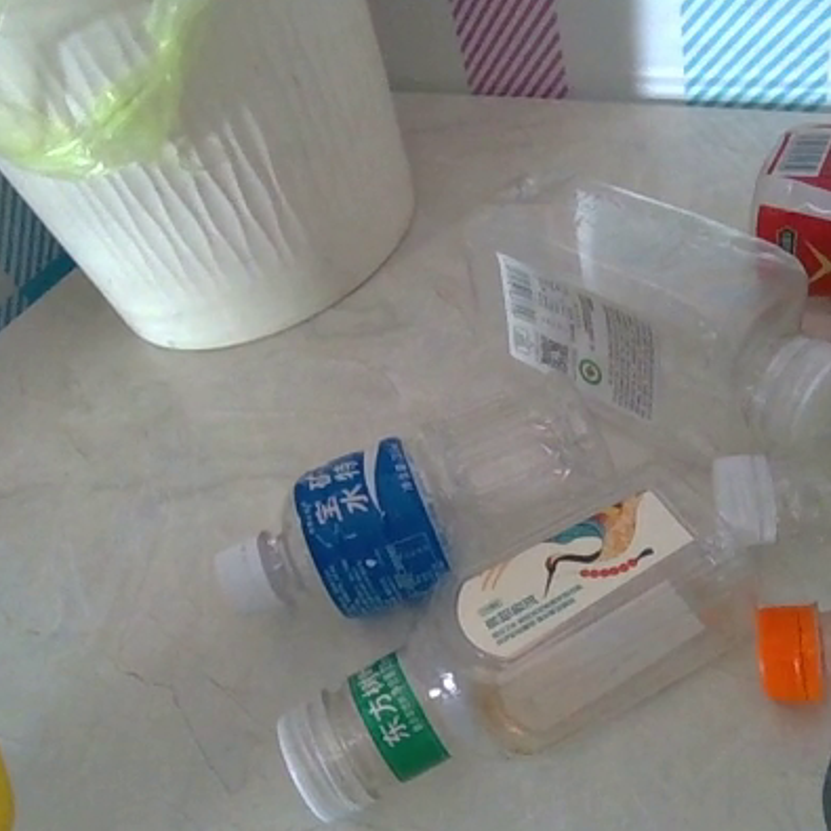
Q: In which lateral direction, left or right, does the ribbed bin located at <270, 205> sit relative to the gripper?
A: left
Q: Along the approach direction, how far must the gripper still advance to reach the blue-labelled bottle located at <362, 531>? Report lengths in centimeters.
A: 20 centimeters
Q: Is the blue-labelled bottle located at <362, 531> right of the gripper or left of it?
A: left
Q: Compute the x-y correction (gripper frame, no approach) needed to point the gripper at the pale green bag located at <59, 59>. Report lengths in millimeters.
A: 153 millimeters left, 71 millimeters up
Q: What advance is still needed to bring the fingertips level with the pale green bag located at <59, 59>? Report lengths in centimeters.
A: 33 centimeters
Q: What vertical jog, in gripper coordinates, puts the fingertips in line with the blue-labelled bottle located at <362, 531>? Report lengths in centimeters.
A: 9 centimeters down
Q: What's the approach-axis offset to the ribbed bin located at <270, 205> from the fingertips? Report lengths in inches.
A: 15 inches
